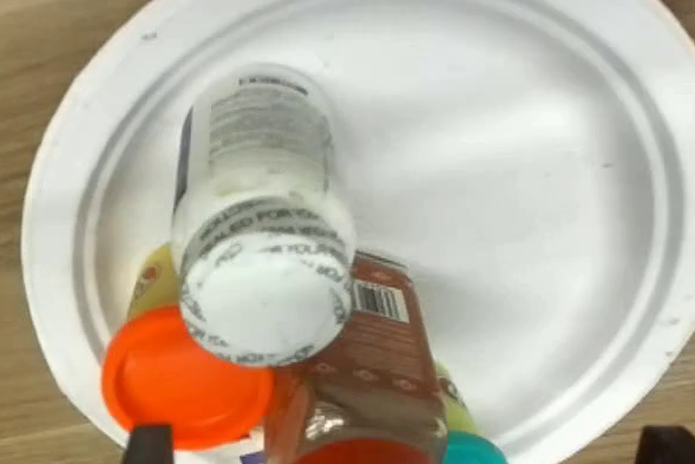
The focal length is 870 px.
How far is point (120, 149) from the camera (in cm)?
24.7
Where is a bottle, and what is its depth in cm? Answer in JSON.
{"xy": [263, 228], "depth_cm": 19.0}
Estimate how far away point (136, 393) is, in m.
0.258
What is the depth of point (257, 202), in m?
0.195
